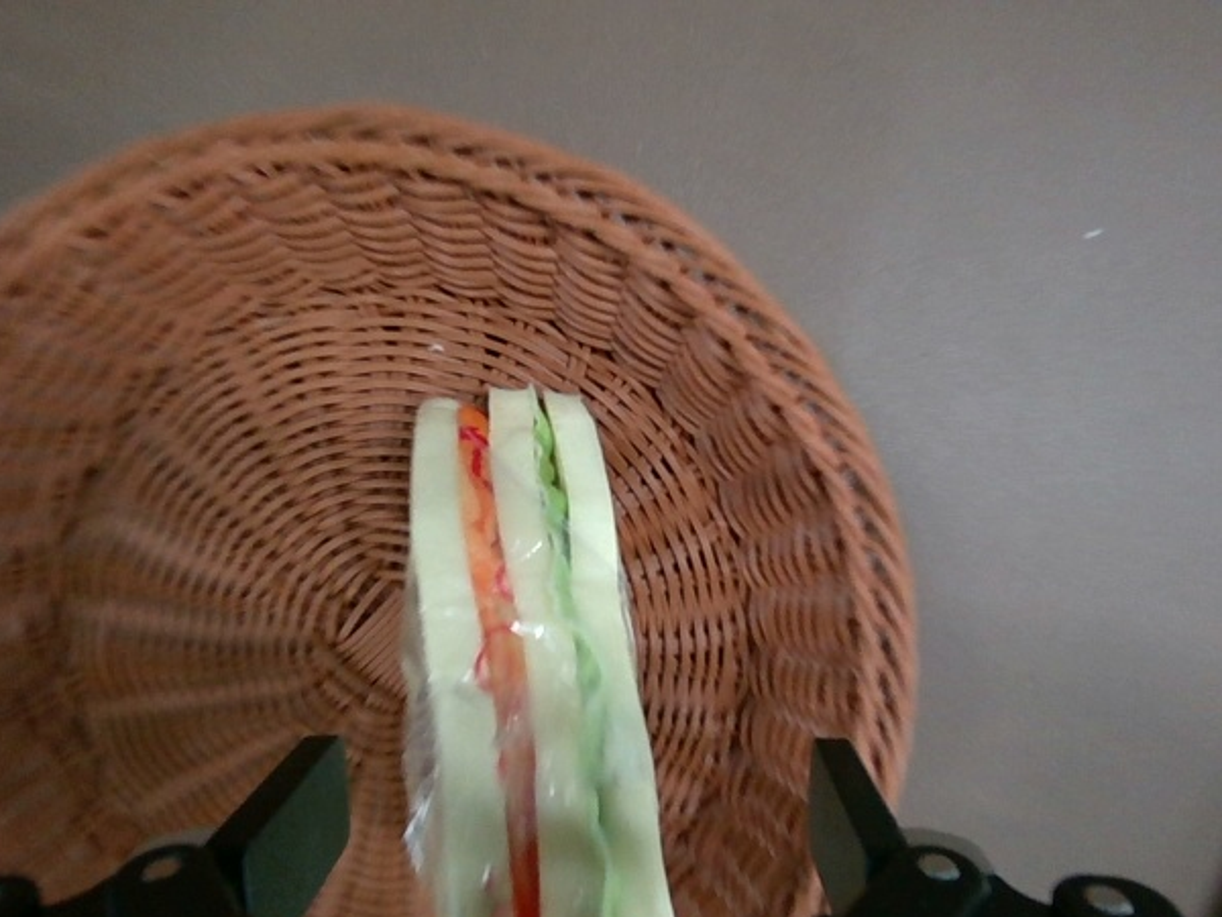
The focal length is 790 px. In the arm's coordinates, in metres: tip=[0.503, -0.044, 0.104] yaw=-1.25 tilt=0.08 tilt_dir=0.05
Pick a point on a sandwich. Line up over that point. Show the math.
Sandwich: at (532, 714)
Going straight down, the gripper lands at: (589, 709)
Gap right in the picture ≈ -0.014 m
Gap up in the picture ≈ 0.000 m
Picture right, in the arm's axes = (cos(yaw), sin(yaw)) = (cos(-1.25), sin(-1.25)) = (0.315, -0.949)
Picture up, in the arm's axes = (-sin(yaw), cos(yaw)) = (0.949, 0.315)
Move = gap right × picture right + gap up × picture up = -0.014 × (0.315, -0.949) + 0.000 × (0.949, 0.315) = (-0.004, 0.013) m
New position = tip + move = (0.503, -0.044) + (-0.004, 0.013) = (0.499, -0.031) m
Length of the move = √((-0.004)² + 0.013²) = 0.014 m
Already lined up (within 0.02 m)? 0.014 < 0.02, so yes
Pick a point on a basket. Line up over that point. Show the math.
Basket: at (231, 510)
Going straight down, the gripper lands at: (589, 709)
Gap right in the picture ≈ -0.114 m
Gap up in the picture ≈ 0.043 m
Picture right, in the arm's axes = (cos(yaw), sin(yaw)) = (cos(-1.25), sin(-1.25)) = (0.315, -0.949)
Picture up, in the arm's axes = (-sin(yaw), cos(yaw)) = (0.949, 0.315)
Move = gap right × picture right + gap up × picture up = -0.114 × (0.315, -0.949) + 0.043 × (0.949, 0.315) = (0.005, 0.122) m
New position = tip + move = (0.503, -0.044) + (0.005, 0.122) = (0.508, 0.078) m
Length of the move = √(0.005² + 0.122²) = 0.122 m
Already lined up (within 0.02 m)? 0.122 ≥ 0.02, so no
